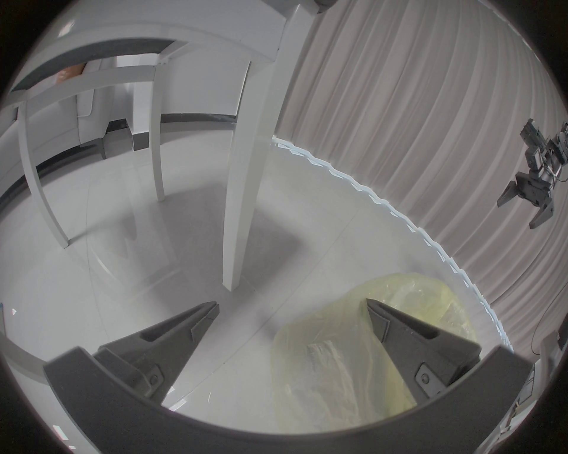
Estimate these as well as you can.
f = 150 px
pixel (361,105) depth estimate: 89.2 cm
pixel (228,316) distance from lens: 26.4 cm
measured distance pixel (237,340) to pixel (274,304): 10.7 cm
